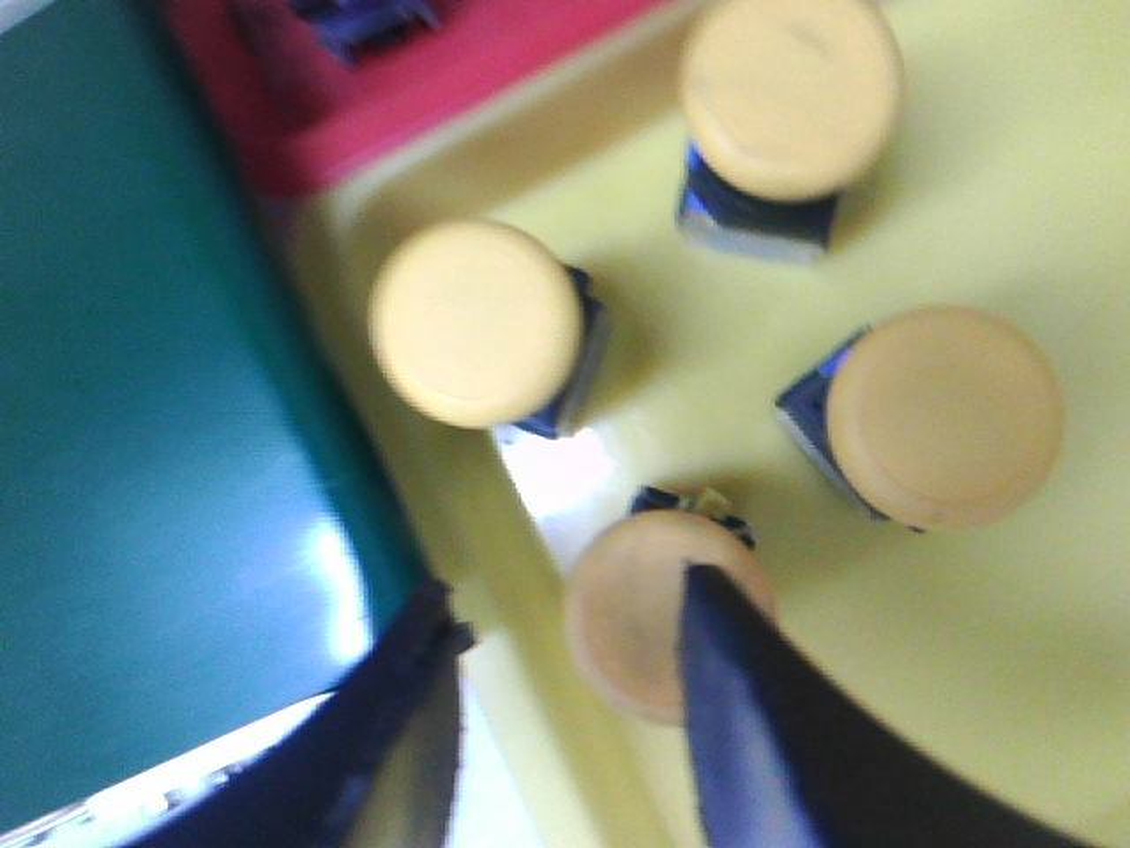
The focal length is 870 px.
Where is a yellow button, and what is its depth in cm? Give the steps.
Pixel: (790, 83)
Edge pixels: (682, 100), (899, 100)
Apparent span = 899 - 682 = 217 px
Physical span: about 3.7 cm
Distance = focal length * physical span / apparent span = 870 * 3.7 / 217 = 14.8 cm
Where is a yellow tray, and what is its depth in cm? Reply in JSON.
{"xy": [982, 640], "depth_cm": 21.7}
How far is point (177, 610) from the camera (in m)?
0.172
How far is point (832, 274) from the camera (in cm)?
22.6
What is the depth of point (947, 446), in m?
0.148
